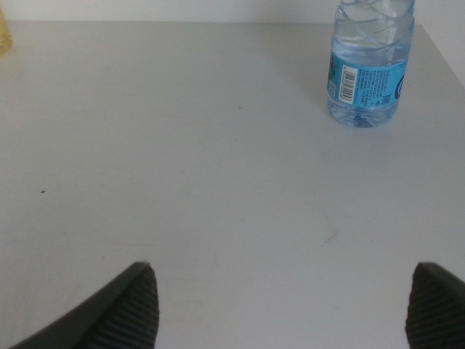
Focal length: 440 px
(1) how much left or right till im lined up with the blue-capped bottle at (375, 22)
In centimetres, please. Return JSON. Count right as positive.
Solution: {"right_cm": 7.9}
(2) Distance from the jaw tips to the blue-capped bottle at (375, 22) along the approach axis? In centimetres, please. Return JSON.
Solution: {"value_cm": 25.8}
